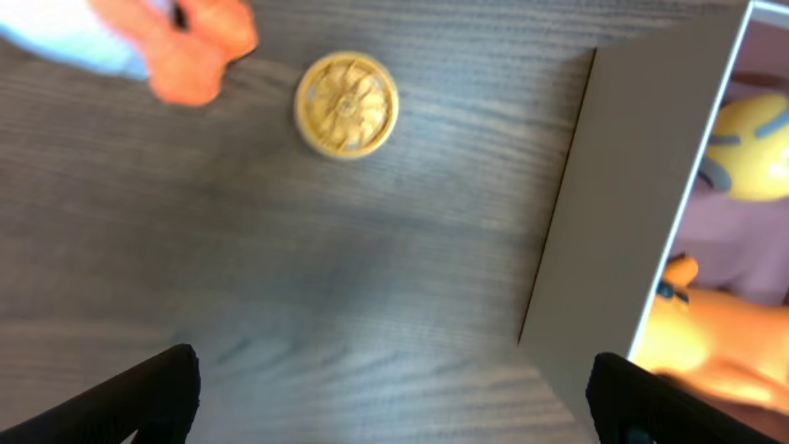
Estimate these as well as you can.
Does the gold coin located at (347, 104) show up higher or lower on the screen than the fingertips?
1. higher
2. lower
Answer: 1.
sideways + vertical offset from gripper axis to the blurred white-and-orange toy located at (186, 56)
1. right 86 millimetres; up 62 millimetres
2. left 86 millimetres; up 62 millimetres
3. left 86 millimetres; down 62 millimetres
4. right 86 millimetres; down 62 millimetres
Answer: 2.
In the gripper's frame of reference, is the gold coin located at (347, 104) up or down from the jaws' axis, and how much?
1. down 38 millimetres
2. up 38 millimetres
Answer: 2.
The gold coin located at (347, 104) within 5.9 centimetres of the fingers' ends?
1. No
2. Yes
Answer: 1.
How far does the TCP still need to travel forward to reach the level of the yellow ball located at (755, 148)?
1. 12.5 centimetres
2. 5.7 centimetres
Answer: 1.
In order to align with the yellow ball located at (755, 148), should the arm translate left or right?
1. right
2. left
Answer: 1.
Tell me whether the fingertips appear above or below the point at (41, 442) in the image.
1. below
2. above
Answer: 2.
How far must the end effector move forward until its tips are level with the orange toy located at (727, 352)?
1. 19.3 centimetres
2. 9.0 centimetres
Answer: 2.
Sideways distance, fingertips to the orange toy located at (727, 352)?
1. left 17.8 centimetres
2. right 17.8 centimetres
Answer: 2.
